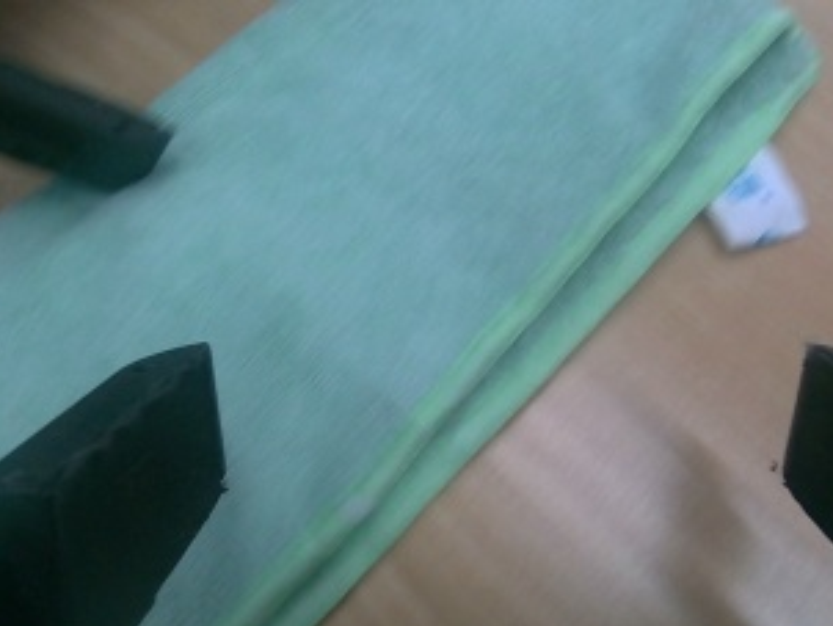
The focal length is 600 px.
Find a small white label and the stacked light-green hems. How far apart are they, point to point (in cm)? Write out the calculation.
Small white label: at (757, 205), depth ≈ 14.1 cm
Stacked light-green hems: at (528, 343), depth ≈ 13.1 cm
Gap in the image plane ≈ 6.4 cm
Depth gap = 14.1 - 13.1 = 1.0 cm
Distance = √(gap in the image plane² + depth gap²) = √(6.4² + 1.0²) = 6.5 cm
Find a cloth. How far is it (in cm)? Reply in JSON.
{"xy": [321, 260], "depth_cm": 13.9}
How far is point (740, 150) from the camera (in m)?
0.148
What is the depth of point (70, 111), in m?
0.130
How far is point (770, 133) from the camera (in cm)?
15.0
